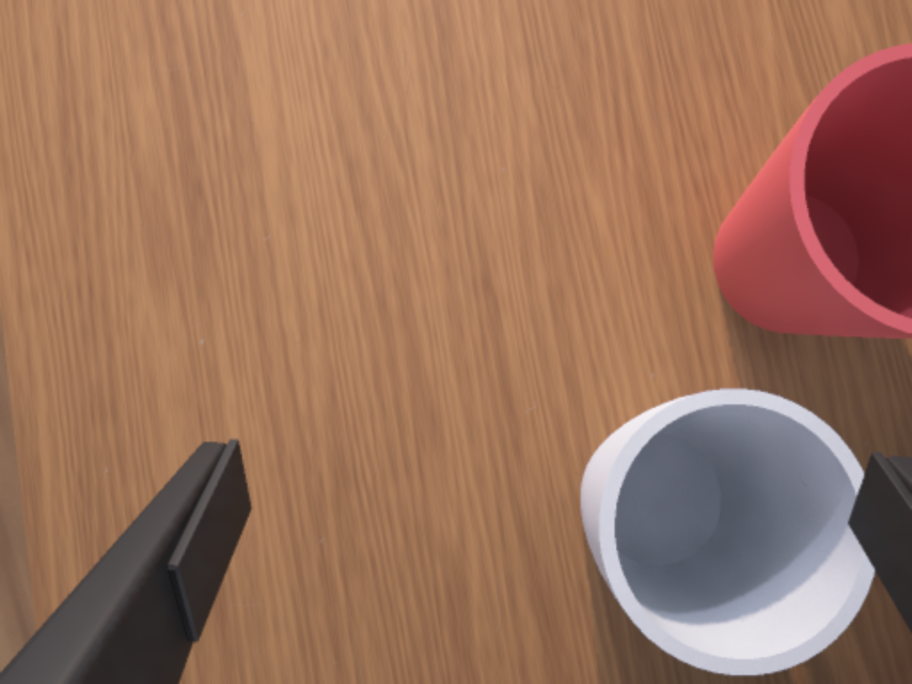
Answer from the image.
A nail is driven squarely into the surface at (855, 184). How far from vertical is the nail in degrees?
82 deg.
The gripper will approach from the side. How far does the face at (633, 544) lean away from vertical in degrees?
90 deg.
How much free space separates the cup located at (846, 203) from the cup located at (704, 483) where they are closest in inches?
0.8 in.
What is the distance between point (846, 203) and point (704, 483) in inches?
3.4 in.
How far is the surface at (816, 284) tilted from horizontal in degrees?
84 deg.
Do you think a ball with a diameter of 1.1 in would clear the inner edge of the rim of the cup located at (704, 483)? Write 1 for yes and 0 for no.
1
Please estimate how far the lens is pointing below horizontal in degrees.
84 deg.
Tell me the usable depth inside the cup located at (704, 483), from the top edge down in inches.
2.3 in.
